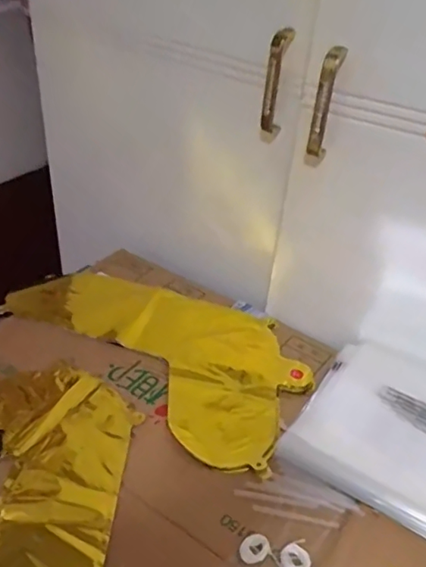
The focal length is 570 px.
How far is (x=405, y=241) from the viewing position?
649mm

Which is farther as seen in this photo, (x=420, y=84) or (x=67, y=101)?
(x=67, y=101)

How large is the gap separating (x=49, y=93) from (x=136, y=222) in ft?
0.837

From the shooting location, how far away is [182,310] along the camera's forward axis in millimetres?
744

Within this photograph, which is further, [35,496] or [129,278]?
[129,278]

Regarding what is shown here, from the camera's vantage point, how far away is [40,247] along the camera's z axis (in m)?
1.073

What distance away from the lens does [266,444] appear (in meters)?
0.573

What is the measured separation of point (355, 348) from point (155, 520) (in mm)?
320

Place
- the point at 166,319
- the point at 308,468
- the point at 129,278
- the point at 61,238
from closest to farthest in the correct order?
the point at 308,468 → the point at 166,319 → the point at 129,278 → the point at 61,238

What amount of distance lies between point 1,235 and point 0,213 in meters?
0.041

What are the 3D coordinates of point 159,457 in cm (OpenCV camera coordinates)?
(-5.4, 17.6, 55.2)

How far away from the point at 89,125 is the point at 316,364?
1.929 ft

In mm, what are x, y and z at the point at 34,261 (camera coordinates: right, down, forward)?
(-341, -41, 1068)

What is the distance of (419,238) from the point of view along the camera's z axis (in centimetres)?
64.0

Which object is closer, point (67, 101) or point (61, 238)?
point (67, 101)

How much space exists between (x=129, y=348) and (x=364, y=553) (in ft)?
1.137

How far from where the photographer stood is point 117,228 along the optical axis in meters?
1.048

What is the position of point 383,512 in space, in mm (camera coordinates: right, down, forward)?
(161, 216, 524)

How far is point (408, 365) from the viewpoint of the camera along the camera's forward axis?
65.8 centimetres

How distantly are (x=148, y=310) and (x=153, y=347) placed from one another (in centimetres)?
6.7

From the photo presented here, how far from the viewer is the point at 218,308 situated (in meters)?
0.770

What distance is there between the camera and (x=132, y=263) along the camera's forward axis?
846 mm

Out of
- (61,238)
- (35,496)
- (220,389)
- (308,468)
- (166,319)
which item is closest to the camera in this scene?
(35,496)
